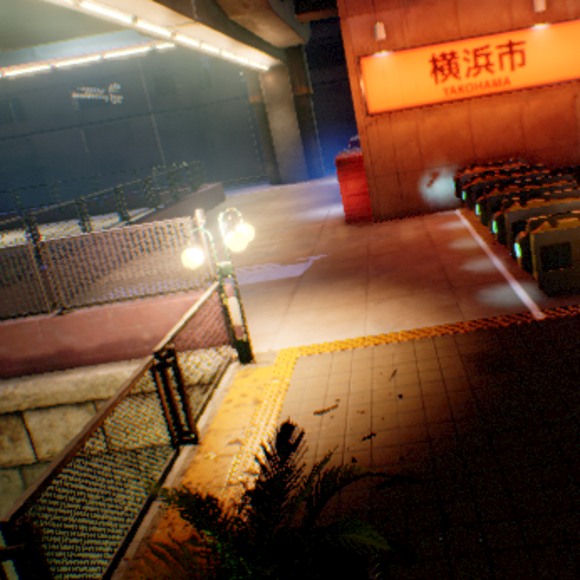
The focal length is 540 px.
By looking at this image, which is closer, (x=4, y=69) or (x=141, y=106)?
(x=4, y=69)

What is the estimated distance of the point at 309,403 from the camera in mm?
6729

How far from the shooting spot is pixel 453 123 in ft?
47.7

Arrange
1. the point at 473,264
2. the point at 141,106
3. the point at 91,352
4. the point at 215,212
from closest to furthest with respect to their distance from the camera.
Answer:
the point at 91,352
the point at 473,264
the point at 215,212
the point at 141,106

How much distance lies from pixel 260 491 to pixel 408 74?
518 inches

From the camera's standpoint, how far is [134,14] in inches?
475

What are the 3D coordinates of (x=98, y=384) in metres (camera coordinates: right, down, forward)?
(-2.87, 1.41, 9.07)

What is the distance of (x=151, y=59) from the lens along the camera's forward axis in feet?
131

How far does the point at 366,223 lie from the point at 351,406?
10.0 m

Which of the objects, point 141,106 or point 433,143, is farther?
point 141,106

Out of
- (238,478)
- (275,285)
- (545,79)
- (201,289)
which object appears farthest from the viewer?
(545,79)

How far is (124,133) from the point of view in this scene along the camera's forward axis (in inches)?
1638

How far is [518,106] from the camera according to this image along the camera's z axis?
14.1 m

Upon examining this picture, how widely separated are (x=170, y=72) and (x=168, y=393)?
39.3m

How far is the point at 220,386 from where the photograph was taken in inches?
313

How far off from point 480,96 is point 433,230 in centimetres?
426

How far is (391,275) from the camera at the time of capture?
34.9 feet

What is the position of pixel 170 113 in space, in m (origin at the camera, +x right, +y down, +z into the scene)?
(-8.82, -13.51, 41.23)

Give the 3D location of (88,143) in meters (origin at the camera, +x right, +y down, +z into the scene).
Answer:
(-14.90, -11.26, 42.30)

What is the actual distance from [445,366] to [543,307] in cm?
216

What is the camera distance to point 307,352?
317 inches

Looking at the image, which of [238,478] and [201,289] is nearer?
[238,478]

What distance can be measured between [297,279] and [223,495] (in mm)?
6761
